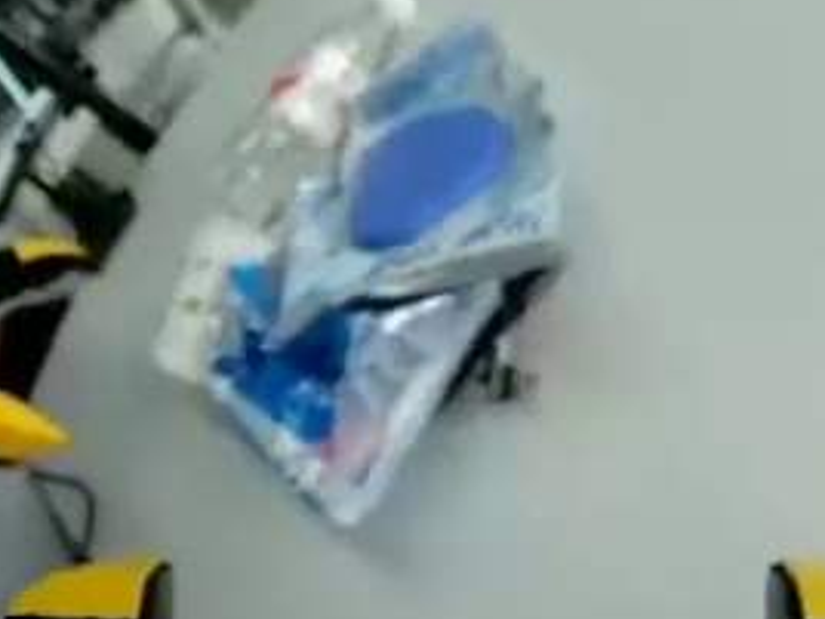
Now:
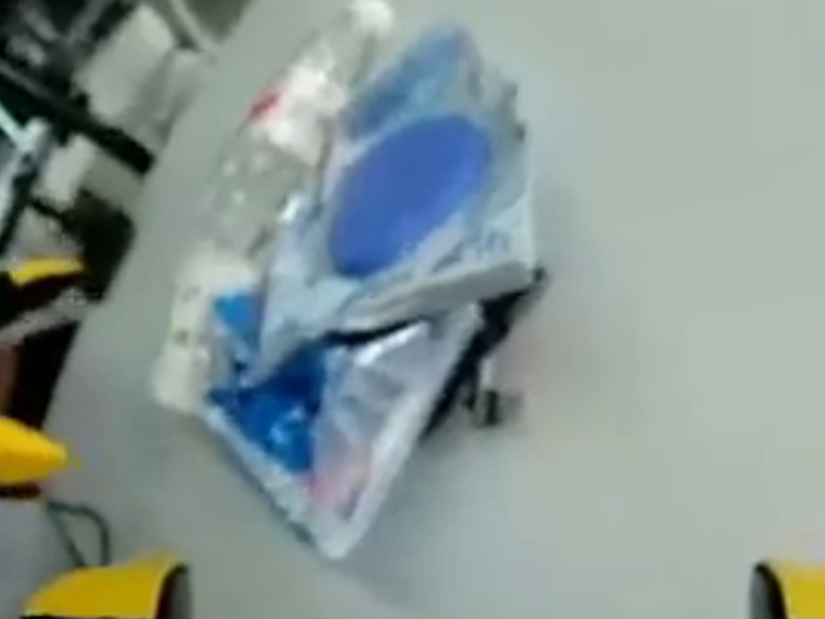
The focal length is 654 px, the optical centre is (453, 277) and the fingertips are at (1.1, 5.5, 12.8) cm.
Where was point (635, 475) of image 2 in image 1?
[649, 458]
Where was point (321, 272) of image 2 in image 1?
[342, 245]
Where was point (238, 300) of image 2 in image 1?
[253, 270]
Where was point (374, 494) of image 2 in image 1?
[387, 463]
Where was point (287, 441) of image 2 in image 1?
[297, 411]
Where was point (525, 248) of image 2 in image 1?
[552, 230]
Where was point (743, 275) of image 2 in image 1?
[757, 274]
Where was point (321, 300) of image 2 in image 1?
[345, 269]
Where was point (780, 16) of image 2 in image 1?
[800, 34]
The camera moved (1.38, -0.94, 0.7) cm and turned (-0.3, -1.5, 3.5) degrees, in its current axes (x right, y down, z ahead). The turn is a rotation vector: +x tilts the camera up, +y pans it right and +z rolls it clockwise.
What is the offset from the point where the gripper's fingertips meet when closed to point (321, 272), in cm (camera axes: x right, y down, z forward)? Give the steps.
Match in image 1: (342, 245)
Lens distortion: small
Without the rotation = (342, 245) rotated by (0.3, 1.5, -3.5) degrees = (358, 248)
Parallax in x = 358 - 321 = 37 px
Pixels from centre = 358 - 453 = -95 px
Depth = (focal length * move right - pixels from centre * move ahead) / parallax = (654 * 1.38 - (-95) * 0.7) / 37 = (902.52 - (-66.5)) / 37 = 969.02 / 37 = 26.2 cm
Right of the camera = (x - centre x) * depth / focal length = (321 - 453) * 26.2 / 654 = -5.3 cm
Down from the camera = (y - centre y) * depth / focal length = (272 - 277) * 26.2 / 654 = -0.2 cm
Offset = (right, down, depth) - fingertips = (-5.3, -0.2, 26.2) - (1.1, 5.5, 12.8) = (-6.4, -5.7, 13.4) cm
Between the fingers? no
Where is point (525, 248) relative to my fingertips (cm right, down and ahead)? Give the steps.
Match in image 1: (552, 230)
Lens distortion: small
Without the rotation = (552, 230) rotated by (0.3, 1.5, -3.5) degrees = (566, 220)
Parallax in x = 566 - 525 = 41 px
Pixels from centre = 566 - 453 = 113 px
Depth = (focal length * move right - pixels from centre * move ahead) / parallax = (654 * 1.38 - 113 * 0.7) / 41 = (902.52 - 79.1) / 41 = 823.42 / 41 = 20.1 cm
Right of the camera = (x - centre x) * depth / focal length = (525 - 453) * 20.1 / 654 = 2.2 cm
Down from the camera = (y - centre y) * depth / focal length = (248 - 277) * 20.1 / 654 = -0.9 cm
Offset = (right, down, depth) - fingertips = (2.2, -0.9, 20.1) - (1.1, 5.5, 12.8) = (1.1, -6.4, 7.3) cm
Between the fingers? no
